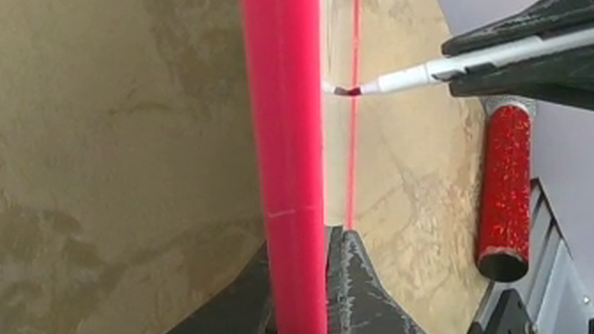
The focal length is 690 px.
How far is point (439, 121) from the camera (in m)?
0.564
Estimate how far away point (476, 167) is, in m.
0.602
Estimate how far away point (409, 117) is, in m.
0.518
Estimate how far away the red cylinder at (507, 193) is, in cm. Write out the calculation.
Actual span ≈ 4.2 cm
Endpoints: (479, 192), (529, 194)
Span in pixels = √((529 - 479)² + (194 - 192)²) = 50 px
Depth = focal length · actual span / span in pixels = 690 · 4.2 / 50 = 58.0 cm
